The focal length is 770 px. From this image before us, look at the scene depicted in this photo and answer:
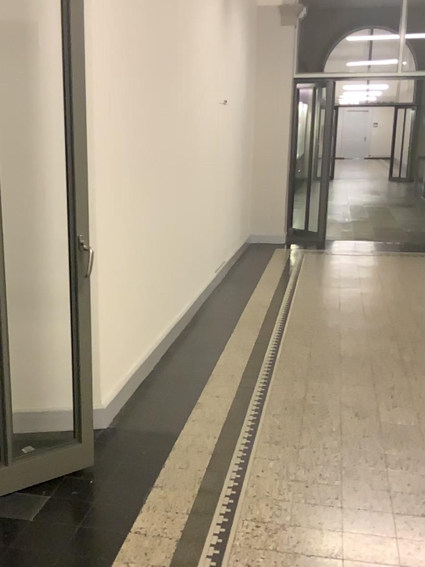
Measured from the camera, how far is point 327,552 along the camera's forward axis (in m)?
2.80

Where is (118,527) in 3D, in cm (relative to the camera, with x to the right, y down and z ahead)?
(-37, 95, 292)

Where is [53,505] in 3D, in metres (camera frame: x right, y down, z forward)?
(-0.65, 0.91, 3.06)

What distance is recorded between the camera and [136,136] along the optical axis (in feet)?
14.4

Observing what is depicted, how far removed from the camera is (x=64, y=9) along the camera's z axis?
3001 mm

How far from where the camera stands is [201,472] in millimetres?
3437

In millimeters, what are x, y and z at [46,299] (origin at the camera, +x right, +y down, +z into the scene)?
(-806, 76, 3663)

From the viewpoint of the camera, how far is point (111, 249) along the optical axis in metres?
4.06

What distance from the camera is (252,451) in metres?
3.69

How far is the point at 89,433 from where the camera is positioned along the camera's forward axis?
11.2ft

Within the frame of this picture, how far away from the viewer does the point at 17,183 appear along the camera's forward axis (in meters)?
3.57

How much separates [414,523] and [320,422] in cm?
108

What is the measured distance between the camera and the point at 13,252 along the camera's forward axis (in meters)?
3.66
